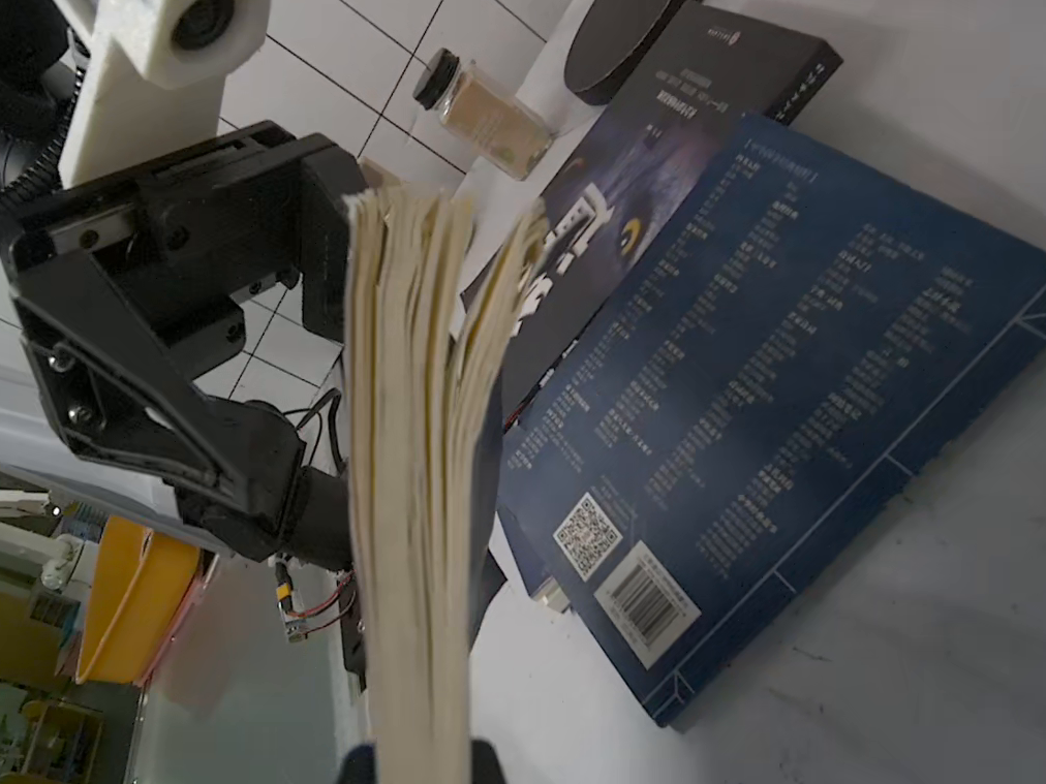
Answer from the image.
The width across the blue book at (823, 320) works out to 128 millimetres.
The z-distance from the camera to the dark book at (727, 66) is 322 millimetres.
The actual distance between the blue book at (823, 320) and the dark book at (727, 66) is close to 151 millimetres.
